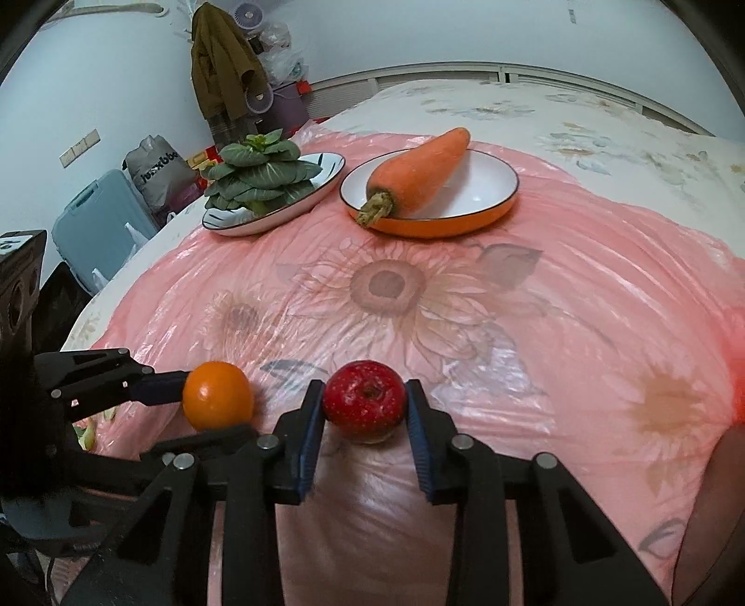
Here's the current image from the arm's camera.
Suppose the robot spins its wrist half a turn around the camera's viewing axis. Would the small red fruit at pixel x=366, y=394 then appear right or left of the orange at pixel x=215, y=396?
left
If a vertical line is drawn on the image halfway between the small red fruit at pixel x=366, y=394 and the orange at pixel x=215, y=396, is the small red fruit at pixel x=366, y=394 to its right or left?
right
